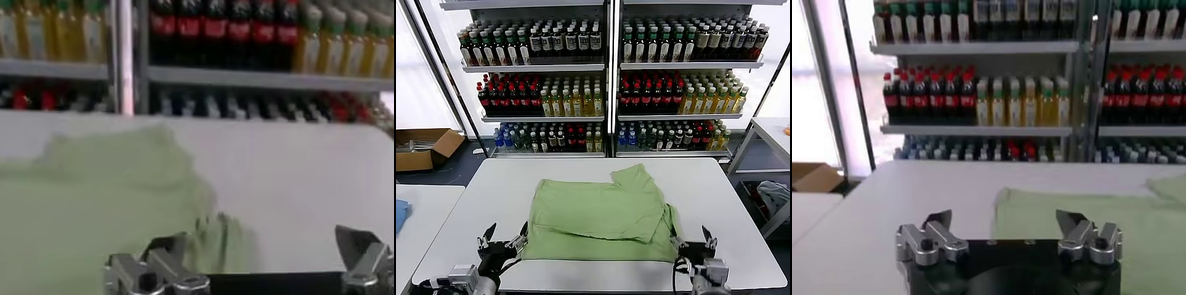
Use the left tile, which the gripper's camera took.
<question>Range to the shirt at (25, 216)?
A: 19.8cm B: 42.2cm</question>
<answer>B</answer>
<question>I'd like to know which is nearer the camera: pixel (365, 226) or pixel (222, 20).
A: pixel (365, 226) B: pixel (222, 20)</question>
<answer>A</answer>
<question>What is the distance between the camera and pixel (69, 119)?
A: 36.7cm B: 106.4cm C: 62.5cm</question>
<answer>C</answer>
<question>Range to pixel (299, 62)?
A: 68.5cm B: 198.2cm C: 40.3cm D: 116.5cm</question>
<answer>D</answer>
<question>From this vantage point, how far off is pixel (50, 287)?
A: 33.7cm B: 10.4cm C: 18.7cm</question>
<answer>A</answer>
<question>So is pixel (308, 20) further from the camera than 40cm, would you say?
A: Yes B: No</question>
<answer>A</answer>
